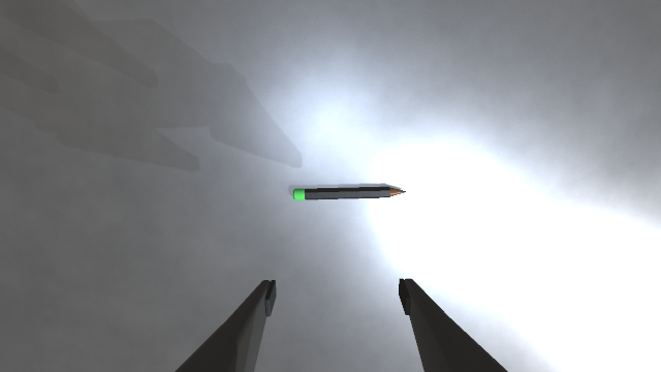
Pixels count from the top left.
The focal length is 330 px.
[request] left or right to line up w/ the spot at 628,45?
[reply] right
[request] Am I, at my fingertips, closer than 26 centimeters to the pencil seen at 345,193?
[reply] yes
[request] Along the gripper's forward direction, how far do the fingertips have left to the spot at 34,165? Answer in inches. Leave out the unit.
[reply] 4.0
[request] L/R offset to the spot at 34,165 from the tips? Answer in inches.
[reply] left 9.1
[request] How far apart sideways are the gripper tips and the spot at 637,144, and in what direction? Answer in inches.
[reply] right 9.3
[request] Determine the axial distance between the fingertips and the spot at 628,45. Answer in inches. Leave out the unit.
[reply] 4.6
